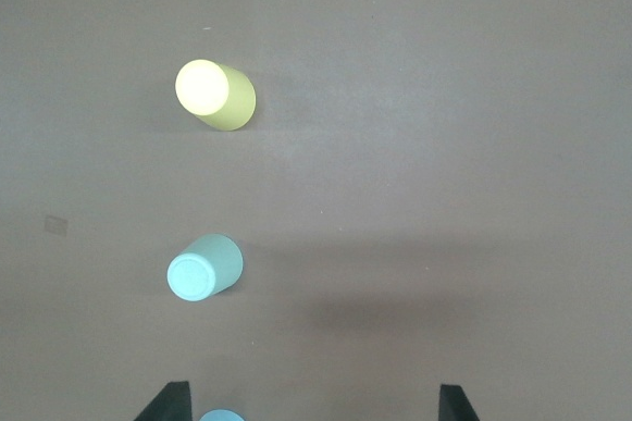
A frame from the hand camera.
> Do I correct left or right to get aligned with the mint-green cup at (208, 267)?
Left, I think.
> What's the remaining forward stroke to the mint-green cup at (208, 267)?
31.0 cm ahead.
